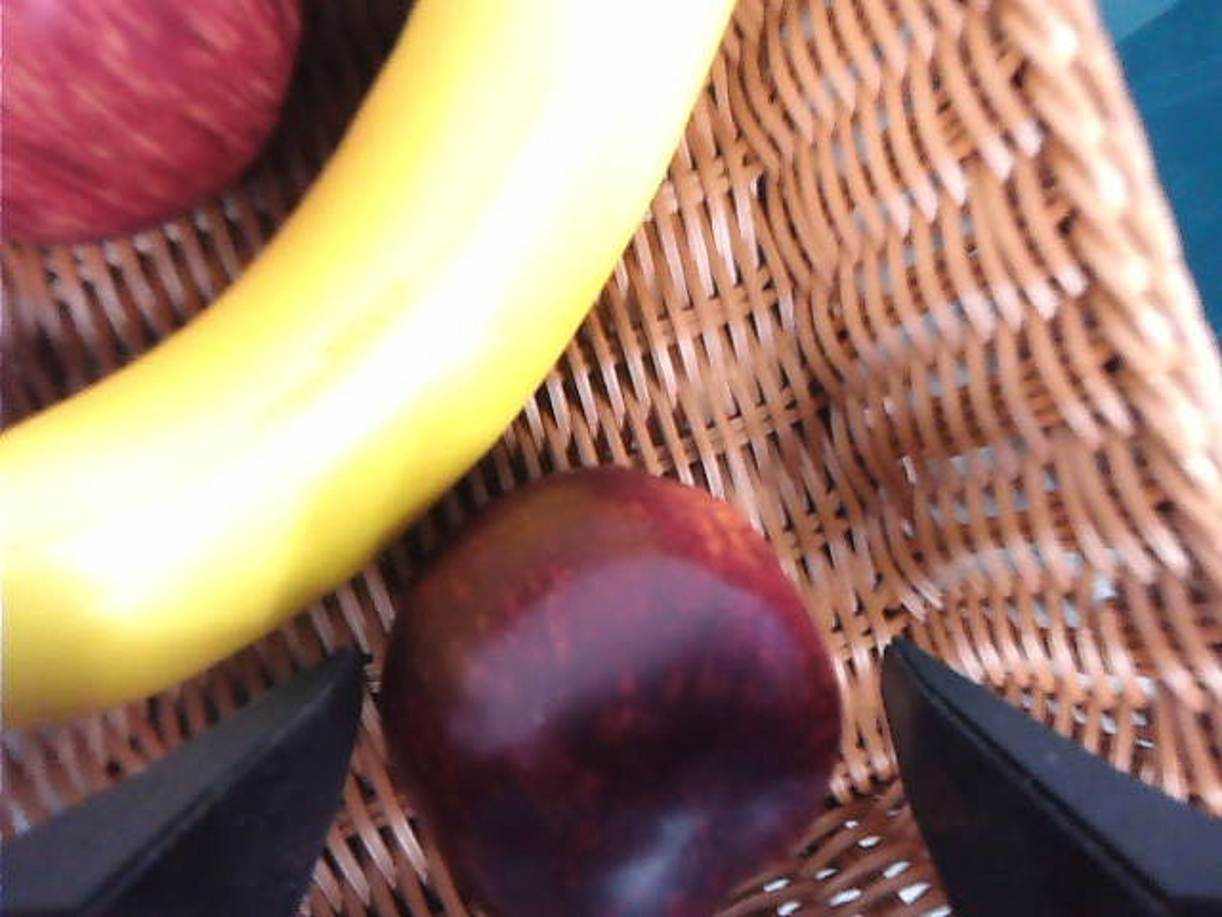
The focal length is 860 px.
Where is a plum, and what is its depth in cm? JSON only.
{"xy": [611, 690], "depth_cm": 9.6}
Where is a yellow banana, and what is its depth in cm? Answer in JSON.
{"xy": [384, 344], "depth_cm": 11.3}
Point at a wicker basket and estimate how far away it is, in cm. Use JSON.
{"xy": [917, 383], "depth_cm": 14.5}
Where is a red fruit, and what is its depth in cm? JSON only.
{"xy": [134, 98], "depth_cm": 10.5}
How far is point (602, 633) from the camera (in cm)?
9.7
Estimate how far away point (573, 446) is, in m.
0.16
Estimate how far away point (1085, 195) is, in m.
0.11
